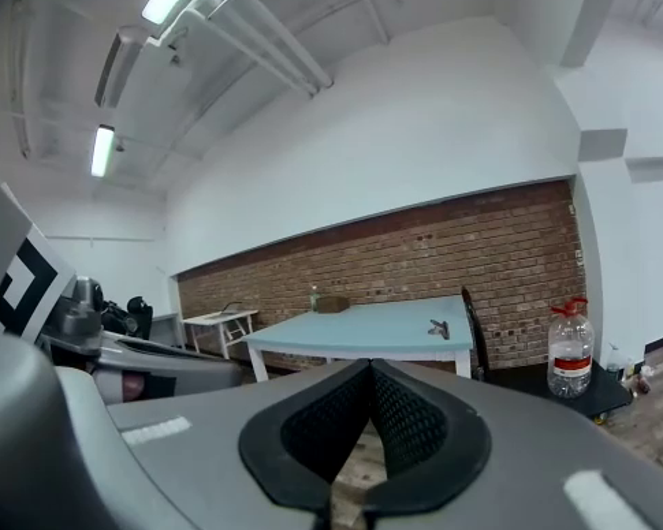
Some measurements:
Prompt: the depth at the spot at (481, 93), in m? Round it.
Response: Roughly 0.67 meters from the viewpoint.

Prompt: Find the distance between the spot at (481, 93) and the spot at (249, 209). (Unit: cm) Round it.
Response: ~160 centimeters

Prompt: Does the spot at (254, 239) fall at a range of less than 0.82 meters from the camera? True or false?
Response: false

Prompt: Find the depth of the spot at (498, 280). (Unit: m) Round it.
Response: It's about 0.79 meters away.

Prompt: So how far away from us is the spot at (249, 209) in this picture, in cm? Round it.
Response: Close to 146 centimeters.

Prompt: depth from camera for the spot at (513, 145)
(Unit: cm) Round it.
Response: It's roughly 63 centimeters from the lens.

